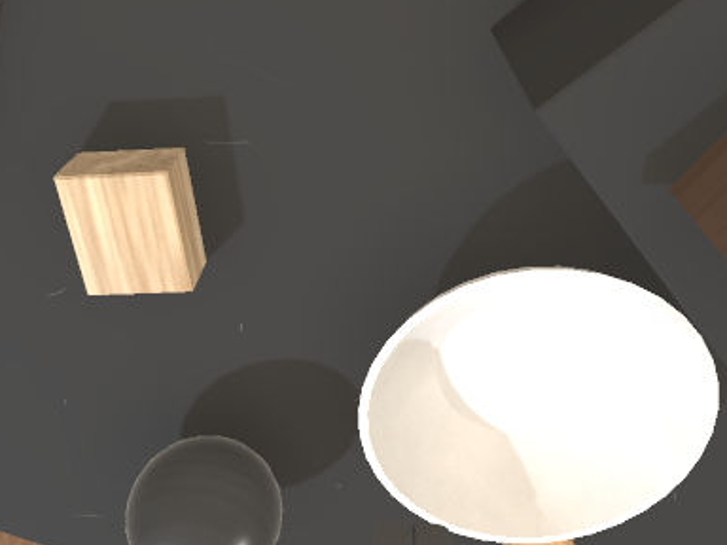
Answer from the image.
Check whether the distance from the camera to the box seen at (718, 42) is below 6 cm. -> Nope.
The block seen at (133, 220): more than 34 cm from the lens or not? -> Nope.
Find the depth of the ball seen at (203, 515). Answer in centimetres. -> 24.5 cm.
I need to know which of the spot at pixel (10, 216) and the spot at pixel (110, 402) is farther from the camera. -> The spot at pixel (110, 402).
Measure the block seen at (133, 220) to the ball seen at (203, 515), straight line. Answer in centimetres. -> 10.1 cm.
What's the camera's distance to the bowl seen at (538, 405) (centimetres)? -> 27.2 cm.
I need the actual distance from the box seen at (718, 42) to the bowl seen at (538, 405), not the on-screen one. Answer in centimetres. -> 16.4 cm.
